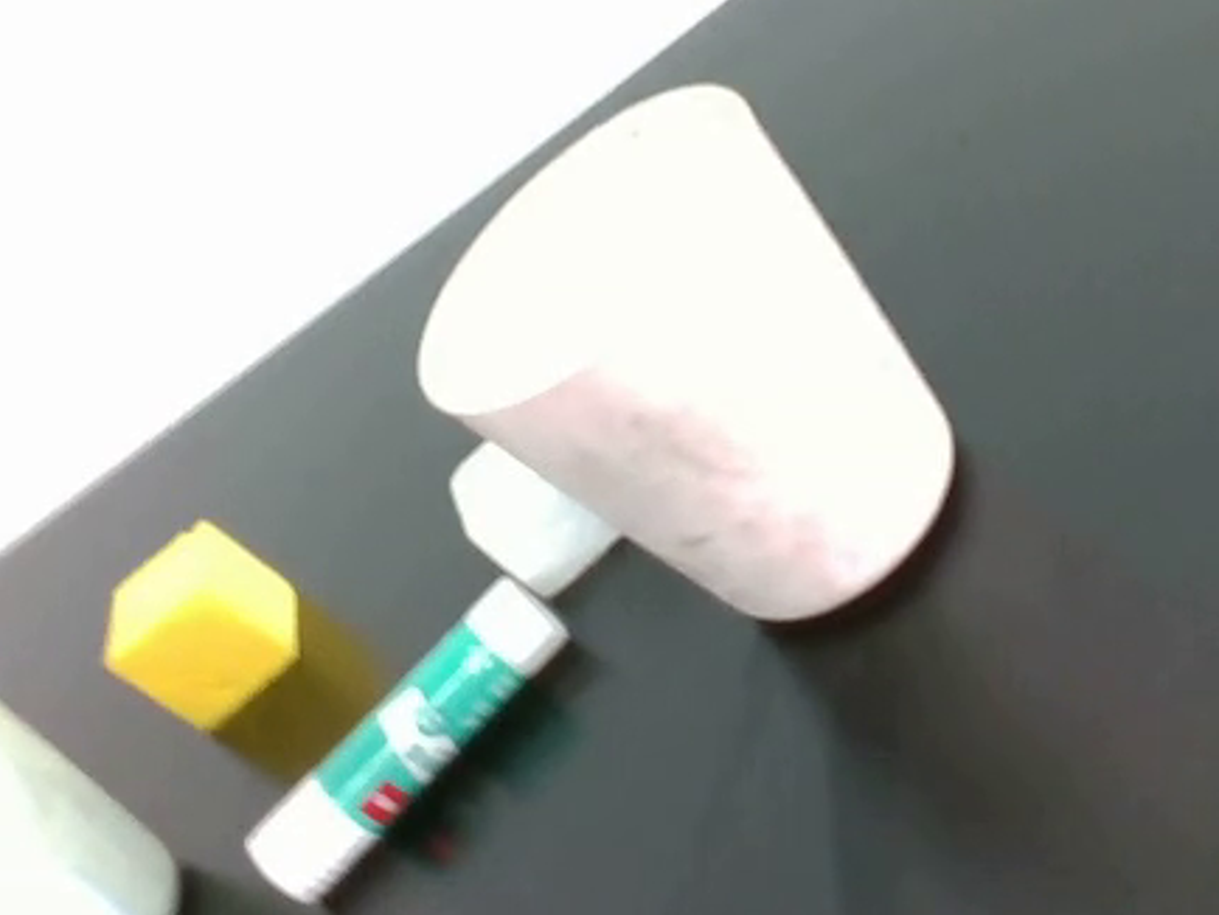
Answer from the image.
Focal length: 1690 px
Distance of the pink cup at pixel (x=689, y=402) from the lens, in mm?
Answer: 254
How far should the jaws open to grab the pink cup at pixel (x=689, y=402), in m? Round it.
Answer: 0.06
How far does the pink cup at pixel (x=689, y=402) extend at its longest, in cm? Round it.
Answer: 10
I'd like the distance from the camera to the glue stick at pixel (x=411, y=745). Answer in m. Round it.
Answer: 0.34
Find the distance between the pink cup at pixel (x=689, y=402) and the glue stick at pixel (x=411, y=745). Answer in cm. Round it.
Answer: 12
